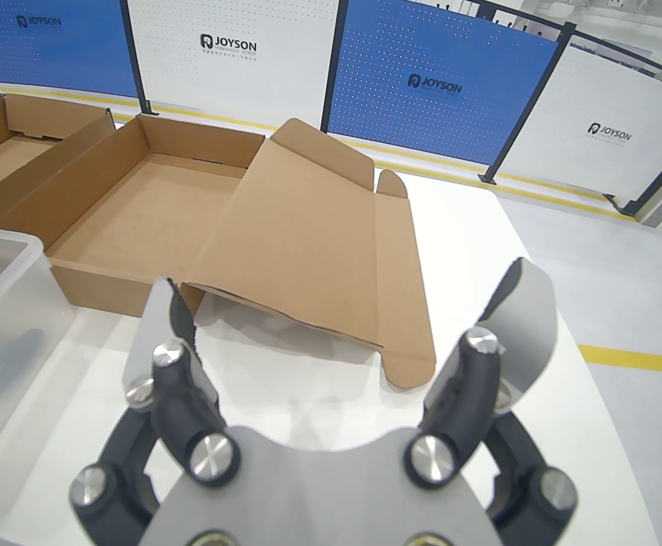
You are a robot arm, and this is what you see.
In the comparison between pixel (195, 437) and the desk at (516, 245), the closer to the camera is pixel (195, 437).
From pixel (457, 193) to pixel (190, 176) it is 49.5 centimeters.
Pixel (580, 486) appears at a camera distance of 26.0 centimeters.
The desk at (516, 245) and pixel (577, 260) sit about 191.3 centimeters from each other.
Comparing pixel (190, 176) and pixel (577, 260), the smaller distance from the camera belongs to pixel (190, 176).
From pixel (195, 437) to pixel (605, 174) it is 340.0 centimeters.
